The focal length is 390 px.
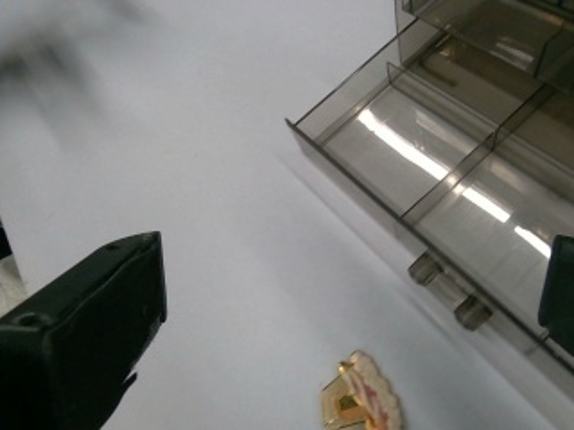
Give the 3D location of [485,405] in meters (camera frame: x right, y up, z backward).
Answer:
(0.076, -0.074, -0.145)

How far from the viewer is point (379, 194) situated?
19.9cm

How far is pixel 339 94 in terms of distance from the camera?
23.7 centimetres

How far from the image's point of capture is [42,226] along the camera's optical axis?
26.7 cm

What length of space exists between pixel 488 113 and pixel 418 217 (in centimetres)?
7.0

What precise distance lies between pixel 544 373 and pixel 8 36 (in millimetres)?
516

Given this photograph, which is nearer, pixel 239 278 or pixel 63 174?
pixel 239 278

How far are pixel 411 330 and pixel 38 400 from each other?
0.469 feet

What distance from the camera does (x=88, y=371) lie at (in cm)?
6.3

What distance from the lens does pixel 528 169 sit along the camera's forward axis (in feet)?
0.588

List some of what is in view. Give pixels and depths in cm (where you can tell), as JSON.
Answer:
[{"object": "drawer", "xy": [434, 171]}, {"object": "trinket", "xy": [361, 404], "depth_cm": 15.4}]

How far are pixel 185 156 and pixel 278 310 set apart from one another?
12.3 centimetres

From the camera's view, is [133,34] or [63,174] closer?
[63,174]

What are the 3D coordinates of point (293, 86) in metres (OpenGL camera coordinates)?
(0.005, 0.083, -0.253)

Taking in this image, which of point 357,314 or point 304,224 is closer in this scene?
point 357,314

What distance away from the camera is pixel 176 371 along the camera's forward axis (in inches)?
7.58

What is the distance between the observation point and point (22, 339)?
0.181 feet

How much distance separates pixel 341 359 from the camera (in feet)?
0.557
